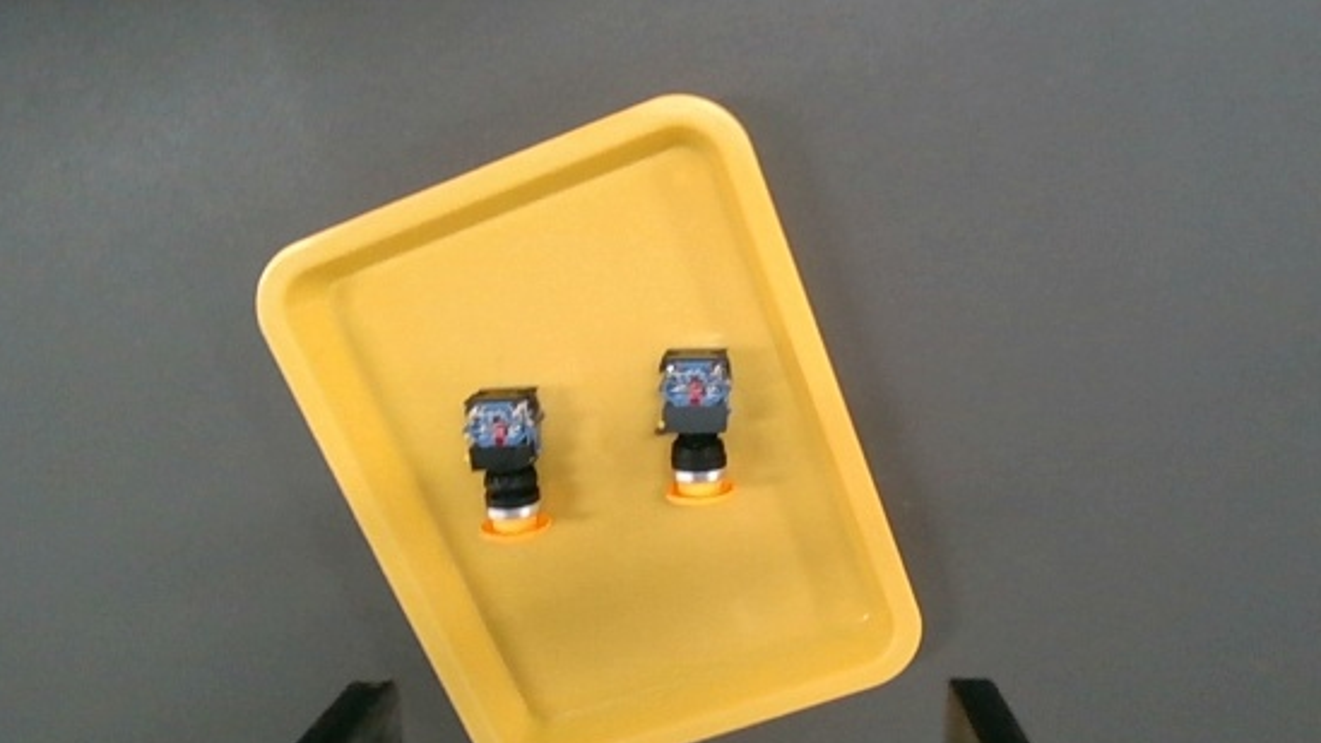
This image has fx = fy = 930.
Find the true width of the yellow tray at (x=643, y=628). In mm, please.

264

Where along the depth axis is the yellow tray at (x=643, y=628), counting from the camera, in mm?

544

